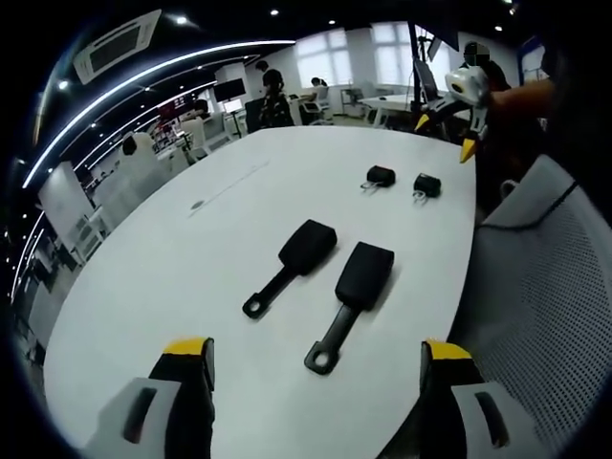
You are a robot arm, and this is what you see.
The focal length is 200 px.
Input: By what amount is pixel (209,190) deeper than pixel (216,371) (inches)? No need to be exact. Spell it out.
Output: fourteen inches
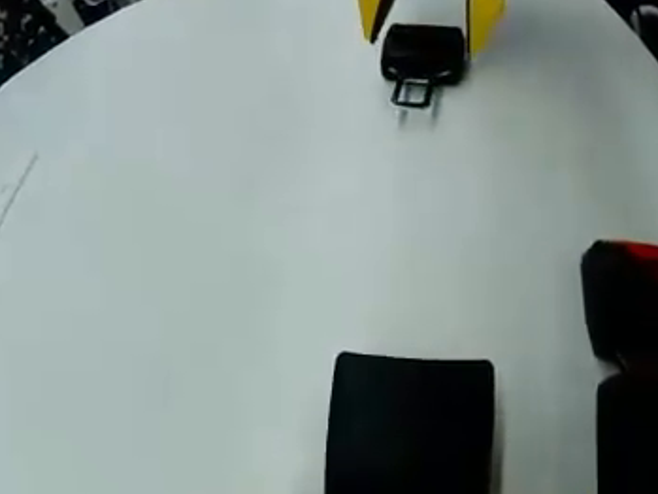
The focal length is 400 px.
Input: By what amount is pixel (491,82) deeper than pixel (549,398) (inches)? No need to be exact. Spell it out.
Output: four inches
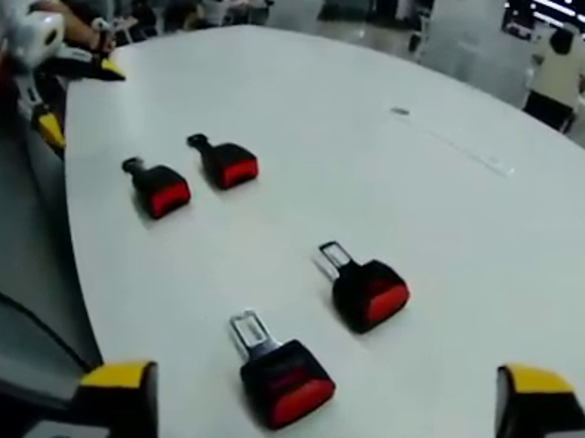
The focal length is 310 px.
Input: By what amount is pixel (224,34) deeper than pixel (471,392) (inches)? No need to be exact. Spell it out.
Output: forty-eight inches
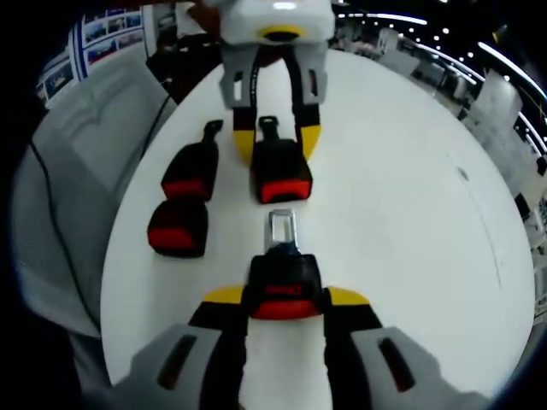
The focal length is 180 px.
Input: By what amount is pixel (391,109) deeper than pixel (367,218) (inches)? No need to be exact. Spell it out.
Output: seven inches
